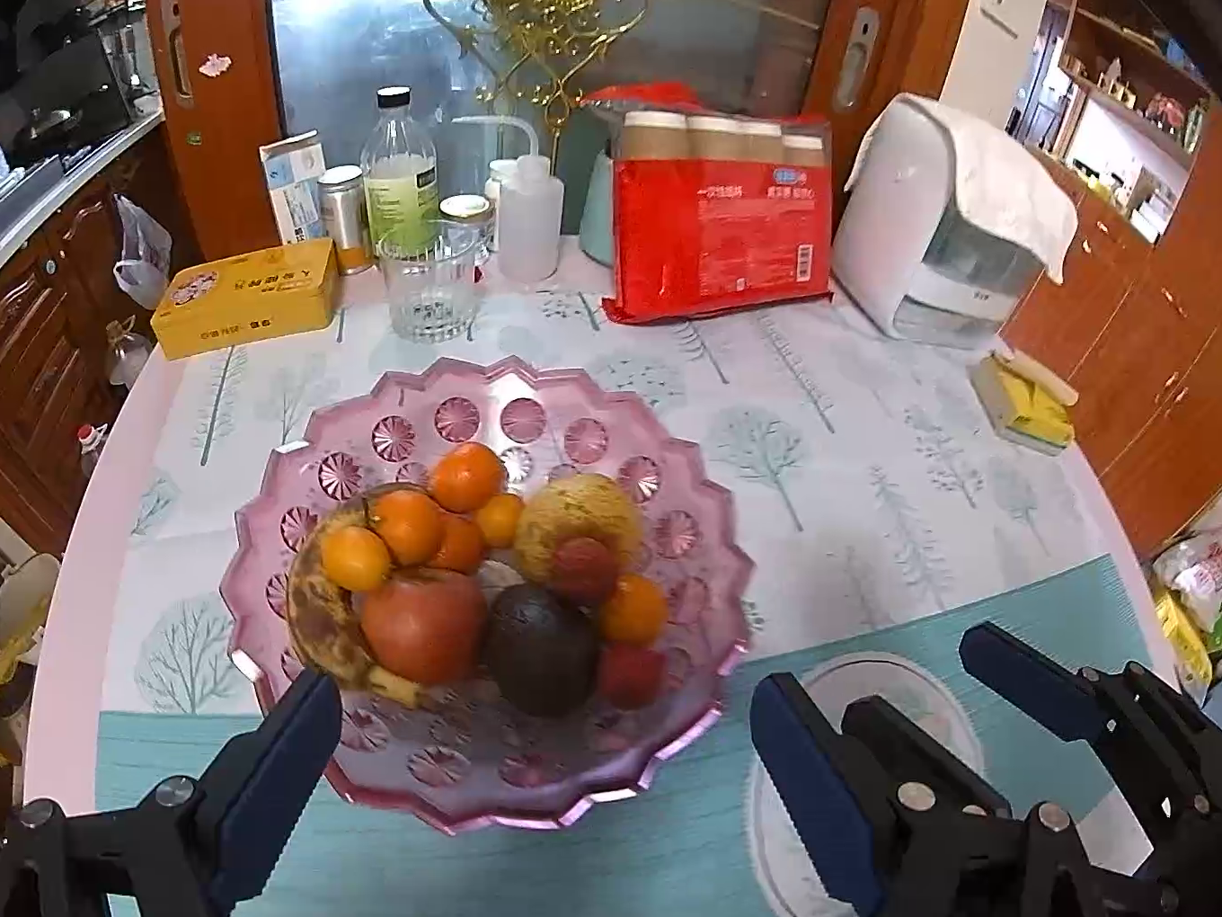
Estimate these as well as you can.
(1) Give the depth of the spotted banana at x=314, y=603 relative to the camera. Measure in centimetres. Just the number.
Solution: 25.4
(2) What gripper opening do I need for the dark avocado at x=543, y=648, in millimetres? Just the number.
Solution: 57
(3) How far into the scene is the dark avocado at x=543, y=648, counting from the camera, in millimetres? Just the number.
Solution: 257
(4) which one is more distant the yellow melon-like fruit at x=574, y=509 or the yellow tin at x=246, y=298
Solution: yellow tin
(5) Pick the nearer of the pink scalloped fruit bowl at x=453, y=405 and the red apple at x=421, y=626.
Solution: red apple
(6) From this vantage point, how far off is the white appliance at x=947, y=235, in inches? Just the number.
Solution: 16.0
